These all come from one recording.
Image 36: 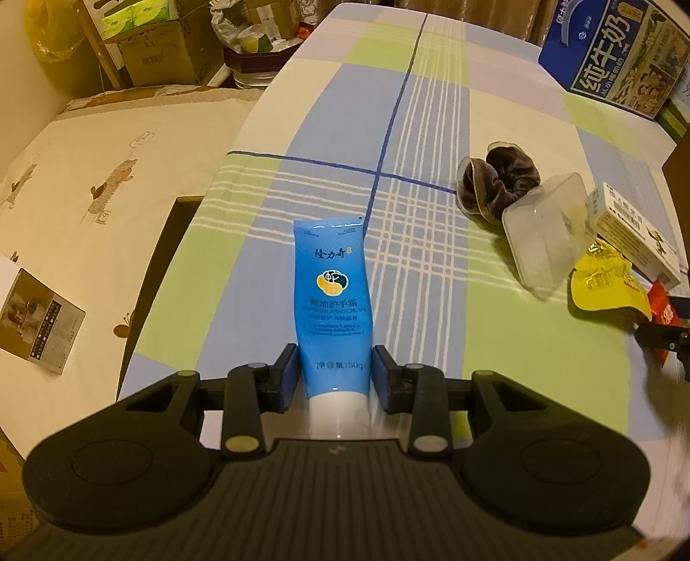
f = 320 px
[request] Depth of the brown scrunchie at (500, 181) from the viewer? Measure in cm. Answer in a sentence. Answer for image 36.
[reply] The brown scrunchie at (500, 181) sits 19.3 cm from the camera.
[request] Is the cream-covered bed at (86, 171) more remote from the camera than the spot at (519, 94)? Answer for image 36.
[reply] yes
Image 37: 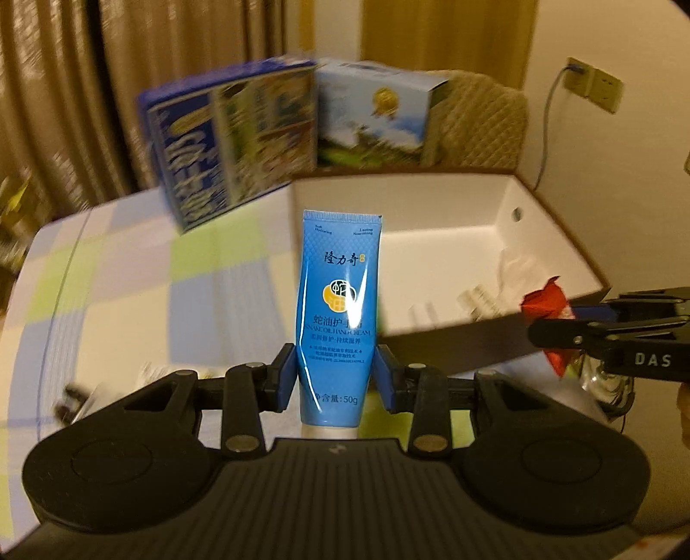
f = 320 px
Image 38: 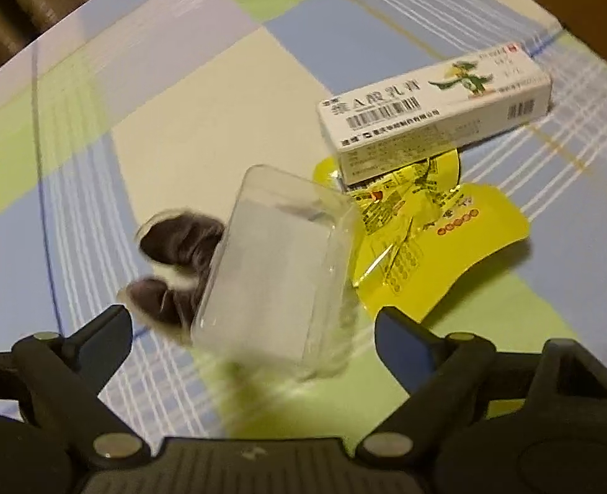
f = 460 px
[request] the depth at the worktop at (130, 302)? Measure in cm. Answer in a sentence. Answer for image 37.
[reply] Looking through the camera, the worktop at (130, 302) is about 38.5 cm away.
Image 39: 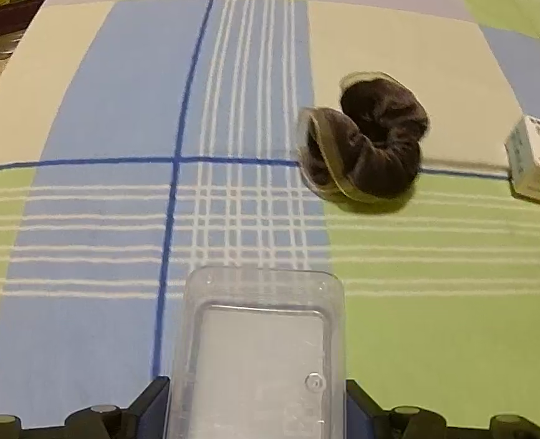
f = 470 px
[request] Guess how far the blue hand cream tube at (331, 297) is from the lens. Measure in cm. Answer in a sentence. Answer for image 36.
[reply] The z-distance from the camera to the blue hand cream tube at (331, 297) is 15.9 cm.
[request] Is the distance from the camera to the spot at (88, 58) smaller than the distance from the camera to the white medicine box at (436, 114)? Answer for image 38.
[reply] no
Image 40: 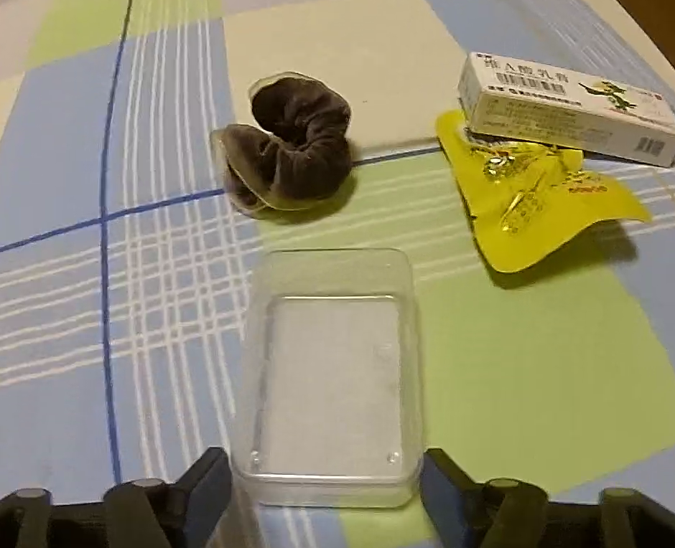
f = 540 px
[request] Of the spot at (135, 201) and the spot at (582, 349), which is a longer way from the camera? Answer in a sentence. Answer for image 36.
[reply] Between the spot at (135, 201) and the spot at (582, 349), the one lying at greater depth is the spot at (135, 201).
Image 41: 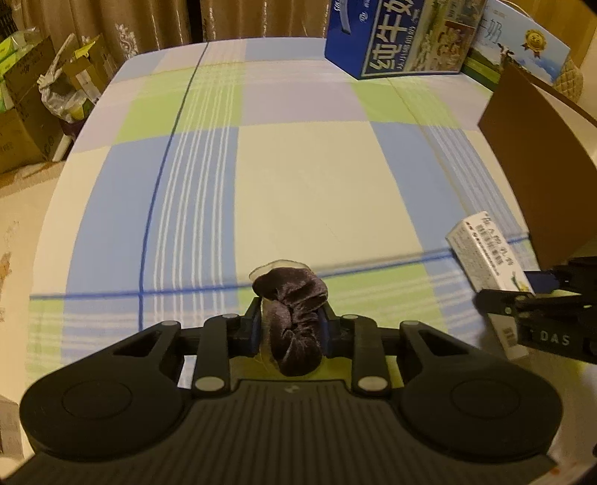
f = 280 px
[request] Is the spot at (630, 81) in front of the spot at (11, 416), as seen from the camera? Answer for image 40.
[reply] no
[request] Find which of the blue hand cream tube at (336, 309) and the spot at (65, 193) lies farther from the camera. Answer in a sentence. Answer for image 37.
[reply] From the camera's viewpoint, the farther of the blue hand cream tube at (336, 309) and the spot at (65, 193) is the spot at (65, 193).
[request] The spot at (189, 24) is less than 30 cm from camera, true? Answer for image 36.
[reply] no
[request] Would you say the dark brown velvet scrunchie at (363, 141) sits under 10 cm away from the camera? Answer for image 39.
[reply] no
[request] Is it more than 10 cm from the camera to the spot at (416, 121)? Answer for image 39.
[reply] yes
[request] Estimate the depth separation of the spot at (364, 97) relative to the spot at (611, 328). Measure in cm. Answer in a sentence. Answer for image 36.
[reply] Along the optical axis, the spot at (364, 97) is offset behind the spot at (611, 328) by 10.7 cm.
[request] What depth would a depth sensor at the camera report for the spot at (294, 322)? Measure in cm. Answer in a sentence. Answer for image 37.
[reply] The spot at (294, 322) sits 38.1 cm from the camera.
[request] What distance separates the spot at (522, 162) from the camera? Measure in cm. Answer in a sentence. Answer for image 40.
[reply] Seen from the camera, the spot at (522, 162) lies at a depth of 23.5 cm.
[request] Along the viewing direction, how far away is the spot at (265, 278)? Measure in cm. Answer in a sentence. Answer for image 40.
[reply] The estimated depth of the spot at (265, 278) from the camera is 21.5 cm.
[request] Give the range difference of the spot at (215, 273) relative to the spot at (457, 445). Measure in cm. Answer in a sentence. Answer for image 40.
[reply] The depth gap between the spot at (457, 445) and the farther spot at (215, 273) is 4.4 cm.
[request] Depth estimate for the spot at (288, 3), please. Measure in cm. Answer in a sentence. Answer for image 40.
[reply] In camera coordinates, the spot at (288, 3) has a depth of 35.2 cm.
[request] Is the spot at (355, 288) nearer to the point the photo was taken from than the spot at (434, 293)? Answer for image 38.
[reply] no
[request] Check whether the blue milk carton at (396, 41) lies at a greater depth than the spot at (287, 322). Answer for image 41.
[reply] yes
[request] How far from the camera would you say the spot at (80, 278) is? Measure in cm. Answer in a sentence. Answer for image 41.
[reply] Seen from the camera, the spot at (80, 278) lies at a depth of 17.6 cm.
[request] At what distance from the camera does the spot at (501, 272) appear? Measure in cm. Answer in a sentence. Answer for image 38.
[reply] The spot at (501, 272) sits 19.7 cm from the camera.
